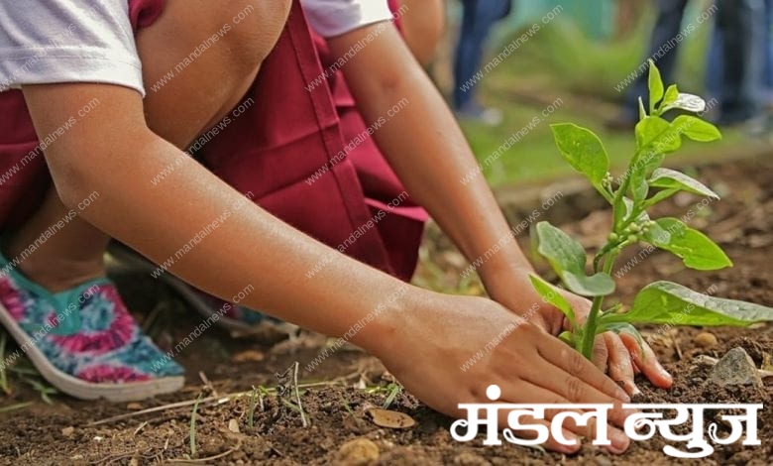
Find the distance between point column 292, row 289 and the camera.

Looks like 91.1 centimetres.

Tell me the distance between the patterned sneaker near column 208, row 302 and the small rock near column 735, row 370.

It's about 48.5 centimetres.

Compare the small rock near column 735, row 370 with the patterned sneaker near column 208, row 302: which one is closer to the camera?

That would be the small rock.

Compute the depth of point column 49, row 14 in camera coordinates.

Close to 91.8 centimetres.

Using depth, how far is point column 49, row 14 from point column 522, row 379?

About 34.7 centimetres, straight-line.

